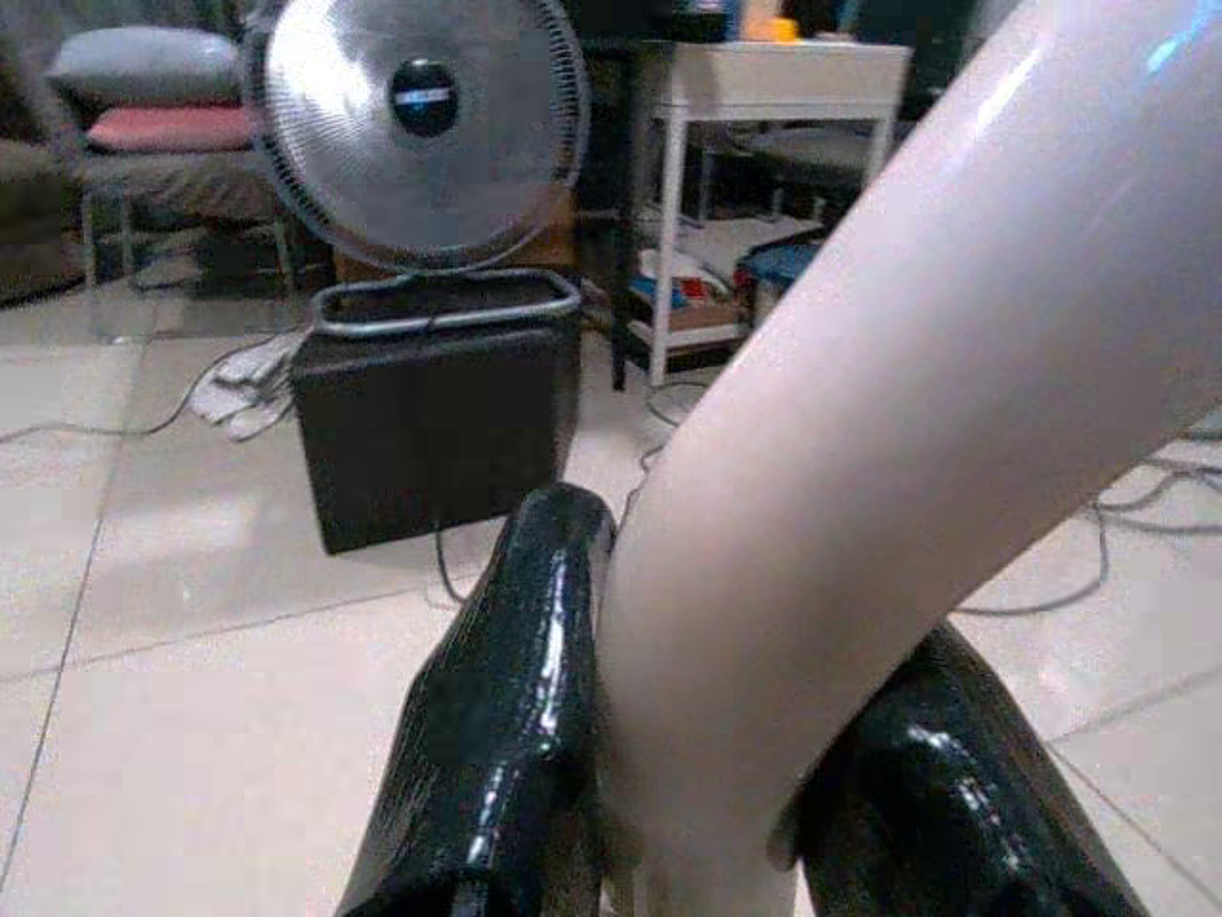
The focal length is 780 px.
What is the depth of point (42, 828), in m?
0.75
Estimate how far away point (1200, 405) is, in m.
0.06
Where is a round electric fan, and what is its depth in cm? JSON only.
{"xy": [419, 127], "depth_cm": 96.6}
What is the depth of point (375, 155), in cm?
96.3
